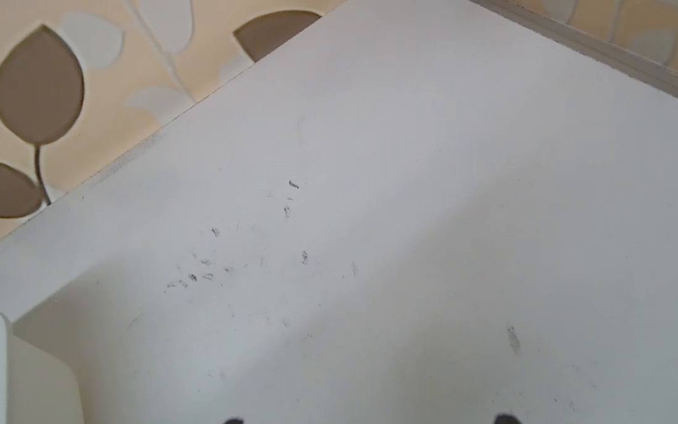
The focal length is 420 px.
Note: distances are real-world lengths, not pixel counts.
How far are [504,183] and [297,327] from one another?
0.512ft

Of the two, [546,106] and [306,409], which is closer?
[306,409]

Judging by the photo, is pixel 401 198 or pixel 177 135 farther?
pixel 177 135

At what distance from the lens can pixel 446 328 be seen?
8.86 inches

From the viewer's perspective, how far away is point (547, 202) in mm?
242

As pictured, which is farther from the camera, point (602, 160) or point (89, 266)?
point (89, 266)

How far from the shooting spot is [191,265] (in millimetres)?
336

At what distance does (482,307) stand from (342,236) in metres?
0.106

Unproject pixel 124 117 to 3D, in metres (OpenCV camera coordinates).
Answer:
(-0.235, -0.098, 0.478)

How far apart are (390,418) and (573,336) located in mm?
98

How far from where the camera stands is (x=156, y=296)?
0.330 meters

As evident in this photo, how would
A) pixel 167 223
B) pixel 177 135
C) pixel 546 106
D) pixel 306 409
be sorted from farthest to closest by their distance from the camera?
pixel 177 135
pixel 167 223
pixel 546 106
pixel 306 409

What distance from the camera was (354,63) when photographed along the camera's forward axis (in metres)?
0.410

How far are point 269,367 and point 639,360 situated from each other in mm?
193

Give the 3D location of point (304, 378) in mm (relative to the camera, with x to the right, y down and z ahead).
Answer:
(-19, 89, 243)

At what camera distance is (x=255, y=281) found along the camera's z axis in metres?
0.299

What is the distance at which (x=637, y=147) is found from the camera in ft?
0.782

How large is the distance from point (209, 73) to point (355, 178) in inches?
10.43

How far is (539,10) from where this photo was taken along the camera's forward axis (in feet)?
1.333

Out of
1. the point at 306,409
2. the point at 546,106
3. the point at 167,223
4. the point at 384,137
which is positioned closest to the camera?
the point at 306,409

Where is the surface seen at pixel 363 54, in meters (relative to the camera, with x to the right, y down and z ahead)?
(0.026, -0.146, 0.411)

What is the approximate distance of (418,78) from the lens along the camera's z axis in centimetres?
35.7

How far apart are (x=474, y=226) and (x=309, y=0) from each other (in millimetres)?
352
